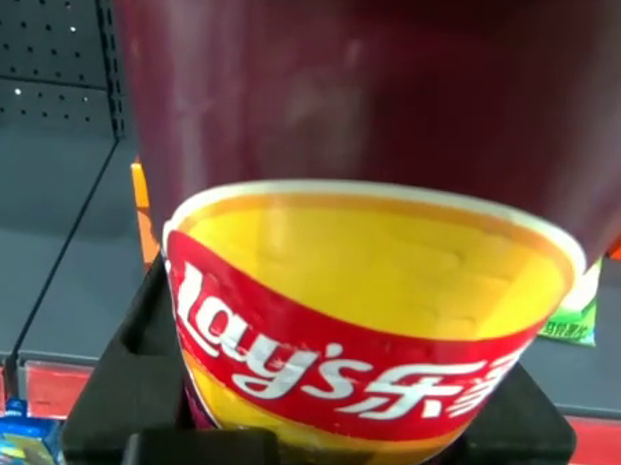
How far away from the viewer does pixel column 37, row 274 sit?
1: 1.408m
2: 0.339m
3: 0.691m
2
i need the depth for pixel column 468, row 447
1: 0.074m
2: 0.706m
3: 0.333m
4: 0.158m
1
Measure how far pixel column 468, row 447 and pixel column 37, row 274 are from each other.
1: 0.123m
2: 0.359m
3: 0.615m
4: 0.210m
2
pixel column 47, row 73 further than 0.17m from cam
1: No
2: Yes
2
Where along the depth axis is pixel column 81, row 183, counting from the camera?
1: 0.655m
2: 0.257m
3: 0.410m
3
